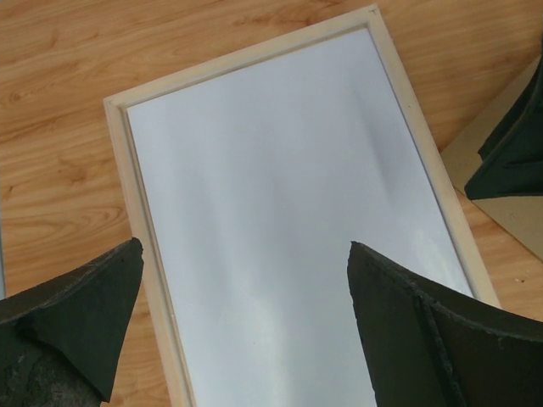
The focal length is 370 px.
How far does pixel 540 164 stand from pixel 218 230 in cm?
28.9

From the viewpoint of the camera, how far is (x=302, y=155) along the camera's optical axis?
41.8 centimetres

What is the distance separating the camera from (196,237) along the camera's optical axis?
0.409 meters

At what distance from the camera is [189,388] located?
0.382 meters

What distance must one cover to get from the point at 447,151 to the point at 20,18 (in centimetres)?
57.2

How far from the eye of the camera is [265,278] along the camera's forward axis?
1.300 ft

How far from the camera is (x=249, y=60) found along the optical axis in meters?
0.439

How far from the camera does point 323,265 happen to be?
15.57 inches

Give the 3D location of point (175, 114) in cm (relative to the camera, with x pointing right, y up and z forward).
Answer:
(-11.6, 10.8, 43.5)

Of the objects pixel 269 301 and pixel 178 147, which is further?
pixel 178 147

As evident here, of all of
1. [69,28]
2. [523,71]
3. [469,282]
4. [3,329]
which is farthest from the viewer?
[69,28]

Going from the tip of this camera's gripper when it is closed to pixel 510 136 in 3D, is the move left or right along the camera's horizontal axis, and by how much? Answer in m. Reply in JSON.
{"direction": "right", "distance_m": 0.168}

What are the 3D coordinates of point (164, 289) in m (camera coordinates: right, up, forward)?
(-0.120, -0.097, 0.402)

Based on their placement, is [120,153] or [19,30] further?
[19,30]

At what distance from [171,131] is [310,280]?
235 mm

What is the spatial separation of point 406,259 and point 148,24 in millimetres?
421

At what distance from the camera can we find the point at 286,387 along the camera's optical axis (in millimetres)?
376

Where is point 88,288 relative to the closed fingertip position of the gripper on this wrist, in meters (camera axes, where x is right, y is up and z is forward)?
(-0.037, -0.004, -0.055)

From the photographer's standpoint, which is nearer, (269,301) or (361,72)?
(269,301)

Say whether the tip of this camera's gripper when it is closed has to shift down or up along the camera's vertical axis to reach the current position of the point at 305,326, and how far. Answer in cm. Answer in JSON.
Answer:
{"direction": "down", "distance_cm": 11.0}

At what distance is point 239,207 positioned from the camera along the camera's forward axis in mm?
412

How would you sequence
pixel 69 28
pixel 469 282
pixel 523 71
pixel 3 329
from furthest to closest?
pixel 69 28 > pixel 523 71 > pixel 469 282 > pixel 3 329

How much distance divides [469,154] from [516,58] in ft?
0.414

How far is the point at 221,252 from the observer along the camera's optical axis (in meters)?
0.405

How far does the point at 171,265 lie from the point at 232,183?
0.378 ft

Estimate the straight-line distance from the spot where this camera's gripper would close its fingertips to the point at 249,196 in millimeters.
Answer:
267

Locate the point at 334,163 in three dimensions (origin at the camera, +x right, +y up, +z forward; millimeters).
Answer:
(70, 45, 414)
